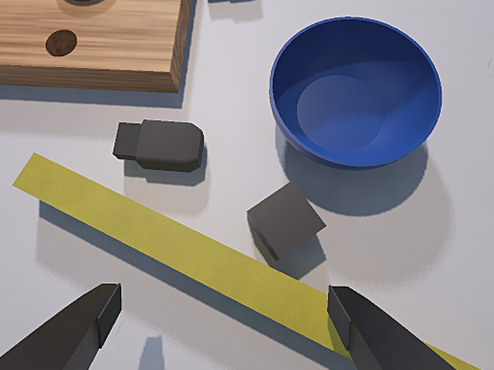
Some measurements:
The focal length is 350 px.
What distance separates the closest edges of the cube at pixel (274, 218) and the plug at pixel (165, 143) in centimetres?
4.0
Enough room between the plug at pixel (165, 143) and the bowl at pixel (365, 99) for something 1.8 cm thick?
yes
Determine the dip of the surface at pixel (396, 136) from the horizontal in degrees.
47
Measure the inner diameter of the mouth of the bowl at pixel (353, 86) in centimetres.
8.2
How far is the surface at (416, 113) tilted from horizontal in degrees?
62
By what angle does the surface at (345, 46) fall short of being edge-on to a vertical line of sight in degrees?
32
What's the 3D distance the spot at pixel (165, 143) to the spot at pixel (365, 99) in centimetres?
12.0
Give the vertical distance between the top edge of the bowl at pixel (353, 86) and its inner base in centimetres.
2.9
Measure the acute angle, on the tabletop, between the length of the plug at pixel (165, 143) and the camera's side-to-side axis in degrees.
5
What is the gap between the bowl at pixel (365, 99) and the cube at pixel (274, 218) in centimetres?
1.5
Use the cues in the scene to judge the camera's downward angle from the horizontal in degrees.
75
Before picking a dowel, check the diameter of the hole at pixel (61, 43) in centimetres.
2.0
